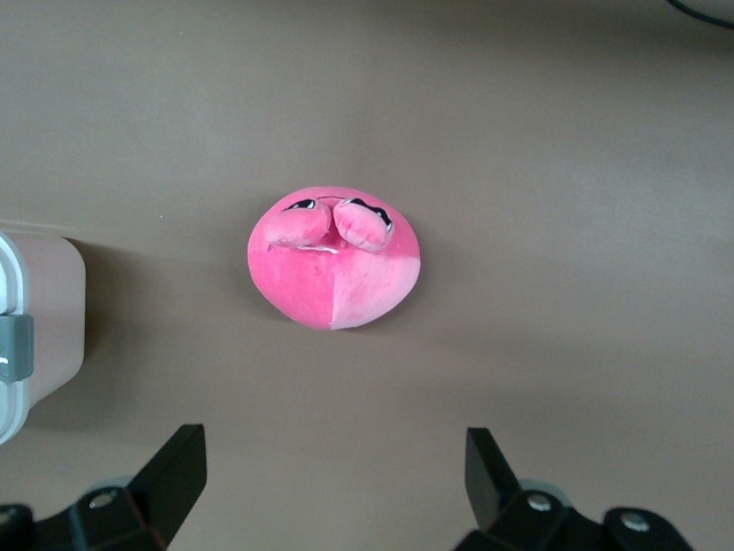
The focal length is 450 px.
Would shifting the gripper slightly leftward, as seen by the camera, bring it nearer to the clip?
Yes
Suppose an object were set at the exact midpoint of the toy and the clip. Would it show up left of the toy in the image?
Yes
